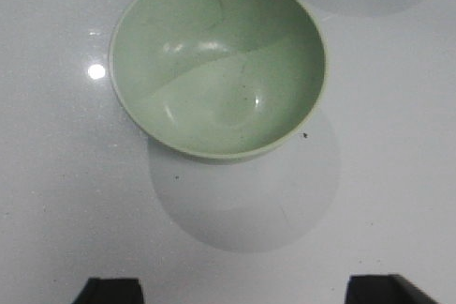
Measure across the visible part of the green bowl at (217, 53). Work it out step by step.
Physical size ≈ 13.2 cm
Edge pixels: (110, 65), (324, 65)
Size in the image = 324 − 110 = 214 px
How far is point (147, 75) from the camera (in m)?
0.328
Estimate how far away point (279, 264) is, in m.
0.311
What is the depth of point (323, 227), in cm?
32.0
